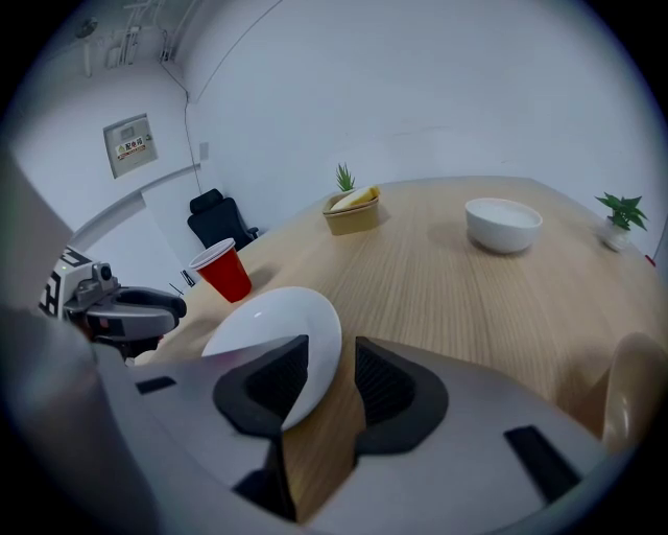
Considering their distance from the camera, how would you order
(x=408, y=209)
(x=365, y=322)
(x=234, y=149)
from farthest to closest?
(x=234, y=149) > (x=408, y=209) > (x=365, y=322)

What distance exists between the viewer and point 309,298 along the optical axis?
0.145m

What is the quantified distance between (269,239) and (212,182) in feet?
5.452

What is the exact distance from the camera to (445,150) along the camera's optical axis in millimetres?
520

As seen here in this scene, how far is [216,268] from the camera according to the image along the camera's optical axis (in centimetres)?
18.0

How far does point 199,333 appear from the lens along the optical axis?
0.175m

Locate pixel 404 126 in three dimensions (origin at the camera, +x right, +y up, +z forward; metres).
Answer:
(0.320, 0.607, 0.543)

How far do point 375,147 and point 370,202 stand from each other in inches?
24.30

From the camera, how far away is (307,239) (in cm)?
34.2

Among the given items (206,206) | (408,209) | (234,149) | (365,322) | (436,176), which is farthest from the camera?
(206,206)

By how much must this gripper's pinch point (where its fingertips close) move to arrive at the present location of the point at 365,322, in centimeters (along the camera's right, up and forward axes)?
(3.6, -0.1, 2.8)

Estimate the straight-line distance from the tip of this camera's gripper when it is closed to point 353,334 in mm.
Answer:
33

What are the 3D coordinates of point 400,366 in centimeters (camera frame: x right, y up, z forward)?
(3.1, -4.9, 6.2)

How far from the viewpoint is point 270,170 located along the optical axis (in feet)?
3.348

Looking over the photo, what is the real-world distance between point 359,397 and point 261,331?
4.26 inches

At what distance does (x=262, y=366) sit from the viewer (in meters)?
0.059

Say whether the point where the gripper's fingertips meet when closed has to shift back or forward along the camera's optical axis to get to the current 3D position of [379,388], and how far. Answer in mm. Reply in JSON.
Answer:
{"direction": "back", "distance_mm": 37}

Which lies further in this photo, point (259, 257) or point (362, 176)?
point (362, 176)

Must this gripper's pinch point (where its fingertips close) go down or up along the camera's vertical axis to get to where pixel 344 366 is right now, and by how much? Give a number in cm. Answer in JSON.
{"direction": "down", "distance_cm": 2.6}

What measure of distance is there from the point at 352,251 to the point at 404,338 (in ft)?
0.514

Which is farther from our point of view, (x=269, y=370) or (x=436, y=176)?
(x=436, y=176)

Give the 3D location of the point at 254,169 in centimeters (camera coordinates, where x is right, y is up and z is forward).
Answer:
(-63.8, 74.0, 108.2)

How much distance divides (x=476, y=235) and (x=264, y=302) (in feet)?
0.861

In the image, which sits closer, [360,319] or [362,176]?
[360,319]

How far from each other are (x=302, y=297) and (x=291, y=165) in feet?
3.447

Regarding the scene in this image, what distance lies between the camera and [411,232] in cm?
24.3

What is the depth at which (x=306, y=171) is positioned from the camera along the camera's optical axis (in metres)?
0.907
